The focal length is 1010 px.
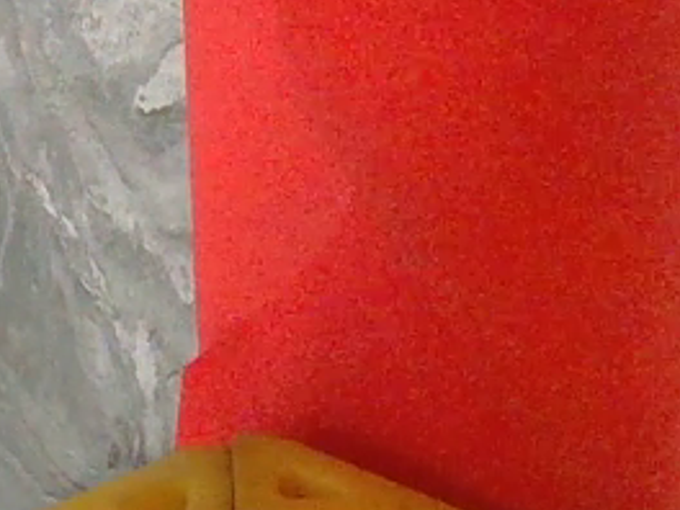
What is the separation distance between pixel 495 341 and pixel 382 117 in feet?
0.06

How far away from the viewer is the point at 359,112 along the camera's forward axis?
0.08 metres

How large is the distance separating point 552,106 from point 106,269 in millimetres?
79

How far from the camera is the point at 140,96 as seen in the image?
114 millimetres

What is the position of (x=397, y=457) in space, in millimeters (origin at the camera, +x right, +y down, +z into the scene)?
(4, 16, 84)

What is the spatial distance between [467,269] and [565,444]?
0.043 ft

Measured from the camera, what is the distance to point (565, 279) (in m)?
0.07

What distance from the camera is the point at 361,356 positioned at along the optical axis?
8.6 centimetres

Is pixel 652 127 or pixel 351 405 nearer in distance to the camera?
pixel 652 127

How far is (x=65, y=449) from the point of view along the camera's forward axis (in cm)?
15.4

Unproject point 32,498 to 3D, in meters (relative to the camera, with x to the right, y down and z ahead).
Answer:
(-0.052, 0.040, 0.170)

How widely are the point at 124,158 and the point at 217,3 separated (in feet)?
0.11

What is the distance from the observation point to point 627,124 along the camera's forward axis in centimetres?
6.2

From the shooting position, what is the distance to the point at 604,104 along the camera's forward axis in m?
0.06

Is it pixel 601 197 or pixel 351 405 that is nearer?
pixel 601 197

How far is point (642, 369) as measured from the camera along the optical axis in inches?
2.57

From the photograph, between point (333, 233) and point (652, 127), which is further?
point (333, 233)

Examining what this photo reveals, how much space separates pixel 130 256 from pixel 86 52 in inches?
1.03

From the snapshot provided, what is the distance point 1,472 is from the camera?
182 mm

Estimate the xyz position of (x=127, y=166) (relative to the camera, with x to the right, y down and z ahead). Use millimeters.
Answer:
(-26, -11, 120)
